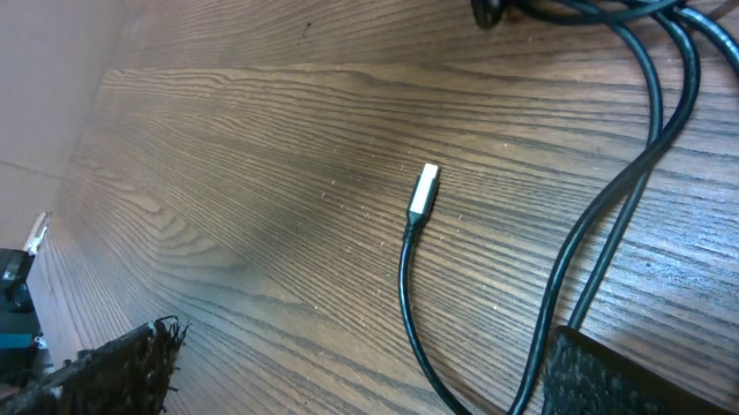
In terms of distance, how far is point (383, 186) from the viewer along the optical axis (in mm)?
223

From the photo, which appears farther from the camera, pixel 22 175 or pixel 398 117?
pixel 22 175

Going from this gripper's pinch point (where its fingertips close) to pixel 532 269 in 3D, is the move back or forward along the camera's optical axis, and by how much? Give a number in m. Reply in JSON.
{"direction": "forward", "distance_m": 0.066}

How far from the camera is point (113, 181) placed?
534 millimetres

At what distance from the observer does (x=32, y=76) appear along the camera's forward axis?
0.660m

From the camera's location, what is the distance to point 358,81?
0.851 ft

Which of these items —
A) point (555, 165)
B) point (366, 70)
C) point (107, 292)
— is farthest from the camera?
point (107, 292)

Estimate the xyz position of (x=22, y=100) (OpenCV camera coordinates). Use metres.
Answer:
(-0.609, -0.186, 0.658)

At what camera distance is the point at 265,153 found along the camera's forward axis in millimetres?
309

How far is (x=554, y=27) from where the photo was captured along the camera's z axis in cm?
18.1

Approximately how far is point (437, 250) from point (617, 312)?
0.262 feet

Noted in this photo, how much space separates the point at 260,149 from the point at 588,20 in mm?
243

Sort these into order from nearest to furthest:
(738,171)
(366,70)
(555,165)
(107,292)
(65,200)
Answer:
1. (738,171)
2. (555,165)
3. (366,70)
4. (107,292)
5. (65,200)

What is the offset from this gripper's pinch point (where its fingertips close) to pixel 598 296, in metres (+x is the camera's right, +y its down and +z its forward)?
(0.090, 0.001, 0.049)

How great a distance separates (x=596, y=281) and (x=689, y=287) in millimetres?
28

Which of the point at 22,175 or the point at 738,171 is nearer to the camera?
the point at 738,171

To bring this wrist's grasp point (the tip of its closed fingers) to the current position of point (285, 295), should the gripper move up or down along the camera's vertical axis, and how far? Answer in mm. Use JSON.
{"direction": "down", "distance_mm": 26}

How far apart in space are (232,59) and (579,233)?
36.8 cm

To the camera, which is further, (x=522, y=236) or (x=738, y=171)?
(x=522, y=236)

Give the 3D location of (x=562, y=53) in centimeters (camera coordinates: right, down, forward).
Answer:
(9.3, -7.2, 17.5)

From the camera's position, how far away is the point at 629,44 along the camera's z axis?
157mm

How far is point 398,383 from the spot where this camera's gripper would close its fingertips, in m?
0.108

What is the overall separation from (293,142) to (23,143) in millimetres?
682

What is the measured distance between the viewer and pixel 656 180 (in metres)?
0.141

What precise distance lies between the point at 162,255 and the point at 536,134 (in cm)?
36.4

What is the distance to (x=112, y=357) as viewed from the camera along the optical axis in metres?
0.073

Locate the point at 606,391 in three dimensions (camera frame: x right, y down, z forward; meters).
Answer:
(0.047, 0.036, 0.072)
